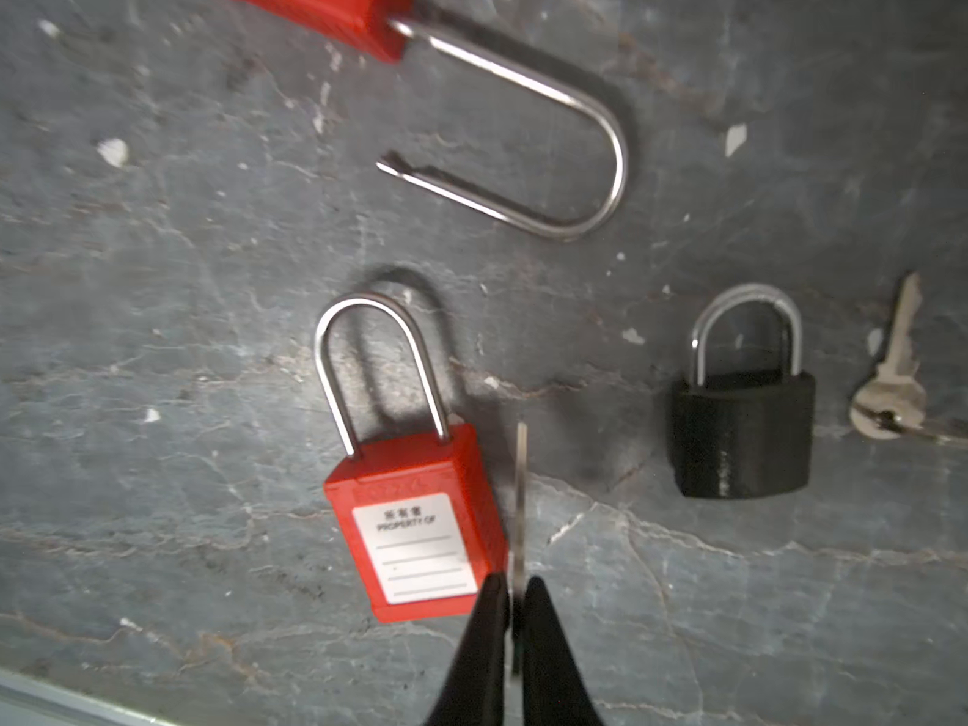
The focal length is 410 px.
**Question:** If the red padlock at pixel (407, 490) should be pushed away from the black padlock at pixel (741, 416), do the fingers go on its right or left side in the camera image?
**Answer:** Right.

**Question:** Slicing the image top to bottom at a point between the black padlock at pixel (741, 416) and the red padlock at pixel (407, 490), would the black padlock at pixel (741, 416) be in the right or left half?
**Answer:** Right.

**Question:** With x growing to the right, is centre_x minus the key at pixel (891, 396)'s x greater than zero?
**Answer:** No.

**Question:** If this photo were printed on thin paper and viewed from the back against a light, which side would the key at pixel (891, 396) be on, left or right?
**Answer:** Left.

